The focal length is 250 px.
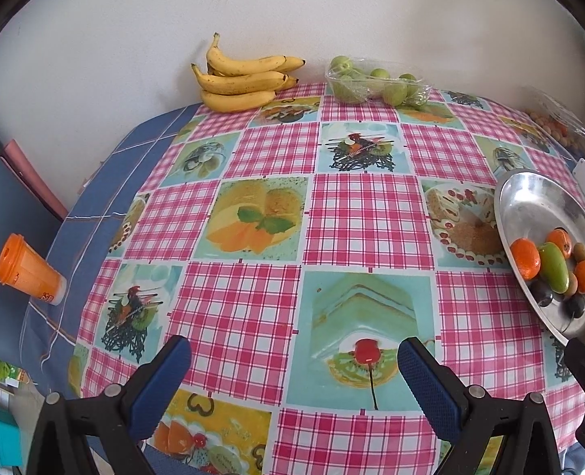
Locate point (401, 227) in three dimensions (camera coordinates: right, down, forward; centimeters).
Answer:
(10.9, -1.1, 23.2)

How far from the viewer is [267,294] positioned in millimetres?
215

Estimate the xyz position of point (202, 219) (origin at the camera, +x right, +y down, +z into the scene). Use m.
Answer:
(-0.109, -0.023, 0.289)

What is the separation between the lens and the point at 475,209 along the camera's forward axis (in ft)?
0.743

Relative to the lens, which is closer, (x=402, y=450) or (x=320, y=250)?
(x=402, y=450)

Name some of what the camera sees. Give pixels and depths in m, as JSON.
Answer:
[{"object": "counter", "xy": [247, 295], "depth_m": 0.218}]

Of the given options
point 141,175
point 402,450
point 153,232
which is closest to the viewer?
point 402,450

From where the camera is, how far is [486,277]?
18.3 cm

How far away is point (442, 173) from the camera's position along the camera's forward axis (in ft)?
0.866

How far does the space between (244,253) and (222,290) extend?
44mm

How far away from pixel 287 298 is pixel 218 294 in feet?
0.223

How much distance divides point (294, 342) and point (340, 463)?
0.348 feet

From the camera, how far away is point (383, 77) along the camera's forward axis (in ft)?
1.272

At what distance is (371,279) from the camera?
0.206 m

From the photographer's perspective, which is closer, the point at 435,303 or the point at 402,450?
the point at 402,450

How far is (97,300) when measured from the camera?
0.251m

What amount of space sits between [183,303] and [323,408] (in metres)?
0.163

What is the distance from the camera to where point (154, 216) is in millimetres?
315
